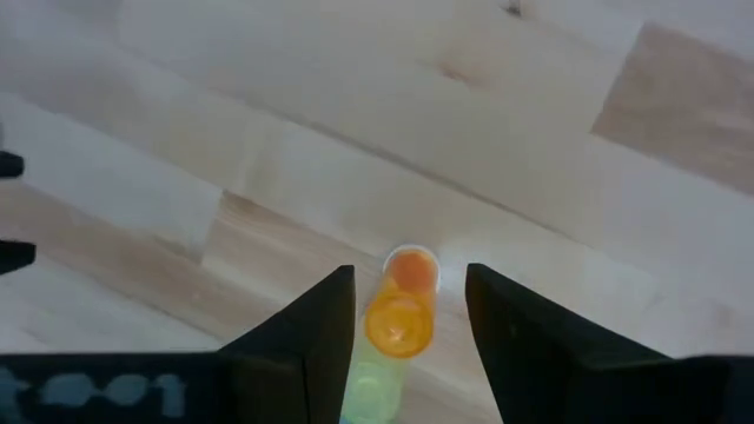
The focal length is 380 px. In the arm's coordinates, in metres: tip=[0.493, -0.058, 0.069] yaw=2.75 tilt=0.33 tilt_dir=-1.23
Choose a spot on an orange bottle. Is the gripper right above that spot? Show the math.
Orange bottle: pixel (398, 320)
Going straight down, the gripper lands at: (436, 242)
Offset right in the picture: about -0.007 m
Offset up in the picture: about -0.015 m
Picture right, in the arm's axes = (cos(yaw), sin(yaw)) = (cos(2.75), sin(2.75)) = (-0.924, 0.382)
Picture up, in the arm's axes = (-sin(yaw), cos(yaw)) = (-0.382, -0.924)
Move = offset right * picture right + offset up * picture up = -0.007 * (-0.924, 0.382) + (-0.015) * (-0.382, -0.924) = (0.012, 0.011) m
New position = tip + move = (0.493, -0.058) + (0.012, 0.011) = (0.505, -0.047) m
Distance to move = sqrt(0.012^2 + 0.011^2) = 0.016 m
Lined up (within 0.02 m)? 0.016 < 0.02, so yes
